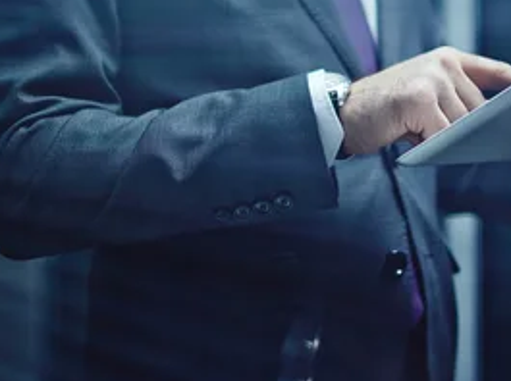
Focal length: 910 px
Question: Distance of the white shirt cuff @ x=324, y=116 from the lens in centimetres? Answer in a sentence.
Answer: Its depth is about 74.1cm.

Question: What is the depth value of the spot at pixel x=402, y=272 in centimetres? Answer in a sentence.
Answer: The spot at pixel x=402, y=272 sits about 84.5cm away.

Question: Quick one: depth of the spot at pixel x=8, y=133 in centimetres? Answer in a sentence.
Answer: The depth is 75.9cm.

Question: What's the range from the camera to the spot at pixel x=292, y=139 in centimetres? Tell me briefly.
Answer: Approximately 73.7cm.

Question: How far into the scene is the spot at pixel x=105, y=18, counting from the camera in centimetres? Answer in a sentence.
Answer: The depth is 78.8cm.

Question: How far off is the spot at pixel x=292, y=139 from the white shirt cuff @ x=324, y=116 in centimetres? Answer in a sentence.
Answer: The distance is about 3.3cm.

